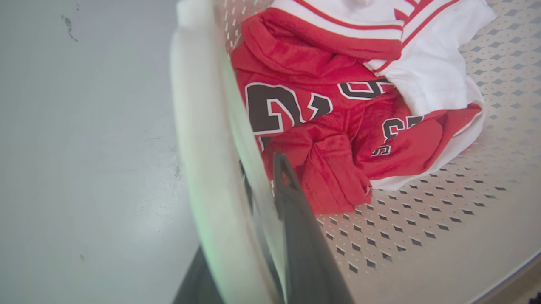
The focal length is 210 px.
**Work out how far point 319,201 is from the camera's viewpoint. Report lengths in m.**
0.204 metres or so.

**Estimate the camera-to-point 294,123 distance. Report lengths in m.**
The camera is 0.199 metres from point 294,123.

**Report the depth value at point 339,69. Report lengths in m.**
Approximately 0.188 metres.

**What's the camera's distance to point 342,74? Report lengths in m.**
Roughly 0.190 metres.

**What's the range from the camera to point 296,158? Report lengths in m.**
Maybe 0.207 metres.

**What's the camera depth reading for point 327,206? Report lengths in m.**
Somewhere near 0.205 metres.

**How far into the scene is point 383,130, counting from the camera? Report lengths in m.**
Around 0.197 metres.

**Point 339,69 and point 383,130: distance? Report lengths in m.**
I get 0.072 metres.

